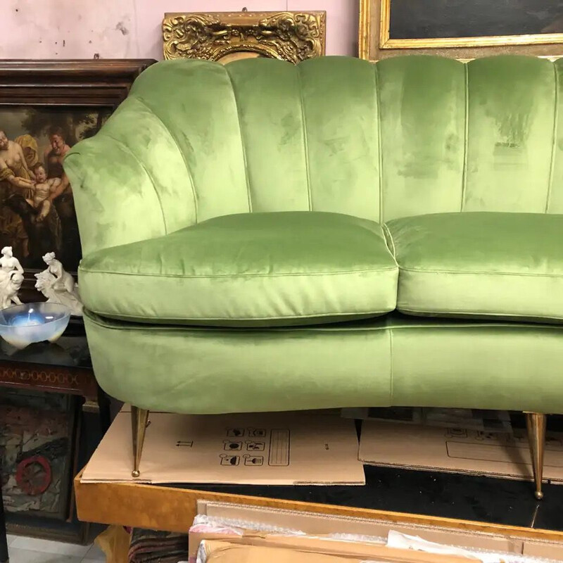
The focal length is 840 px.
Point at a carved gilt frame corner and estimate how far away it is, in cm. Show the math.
Pixel: (244, 35)
Edge pixels: (162, 35), (324, 34)
Apparent span = √((324 − 162)² + (35 − 34)²) = 162 px
True span ≈ 42.8 cm
Distance from the camera = focal length × true span / apparent span = 840 × 42.8 / 162 = 221.9 cm
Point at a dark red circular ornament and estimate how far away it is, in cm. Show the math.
Pixel: (34, 475)
Edge pixels: (29, 494), (37, 455)
Apparent span = √((37 − 29)² + (494 − 455)²) = 40 px
True span ≈ 9.9 cm
Distance from the camera = focal length × true span / apparent span = 840 × 9.9 / 40 = 207.9 cm
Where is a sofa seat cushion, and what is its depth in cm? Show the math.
Pixel: (248, 273)
Edge pixels: (79, 281), (394, 264)
Apparent span = √((394 − 79)² + (281 − 264)²) = 315 px
True span ≈ 59.7 cm
Distance from the camera = focal length × true span / apparent span = 840 × 59.7 / 315 = 159.2 cm
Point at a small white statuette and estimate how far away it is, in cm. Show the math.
Pixel: (58, 285)
Edge pixels: (43, 256), (79, 315)
Apparent span = √((79 − 43)² + (315 − 256)²) = 69 px
True span ≈ 17.7 cm
Distance from the camera = focal length × true span / apparent span = 840 × 17.7 / 69 = 215.5 cm
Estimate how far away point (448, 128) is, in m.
2.025
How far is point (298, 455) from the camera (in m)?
1.760
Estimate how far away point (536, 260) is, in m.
1.576
